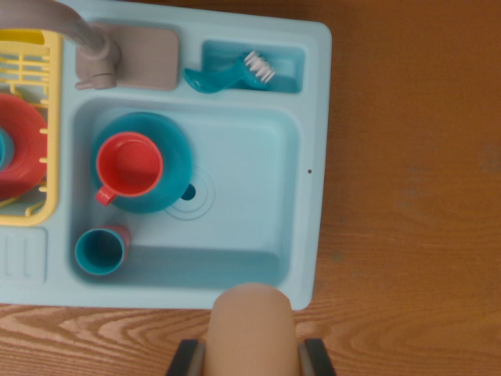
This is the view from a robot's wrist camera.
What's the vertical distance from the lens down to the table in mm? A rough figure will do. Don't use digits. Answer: Five hundred twenty-seven millimetres
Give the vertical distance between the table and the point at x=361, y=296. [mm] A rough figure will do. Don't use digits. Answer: Zero millimetres
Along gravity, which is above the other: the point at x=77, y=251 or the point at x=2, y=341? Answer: The point at x=77, y=251
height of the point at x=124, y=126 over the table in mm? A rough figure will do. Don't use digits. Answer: Forty-three millimetres
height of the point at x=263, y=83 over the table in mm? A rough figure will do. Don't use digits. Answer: Eighty-four millimetres
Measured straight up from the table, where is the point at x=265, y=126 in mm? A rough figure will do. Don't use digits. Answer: Thirty-eight millimetres
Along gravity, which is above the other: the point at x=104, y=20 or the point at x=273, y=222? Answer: The point at x=104, y=20
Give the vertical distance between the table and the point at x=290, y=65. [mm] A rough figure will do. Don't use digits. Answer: Fifty-six millimetres
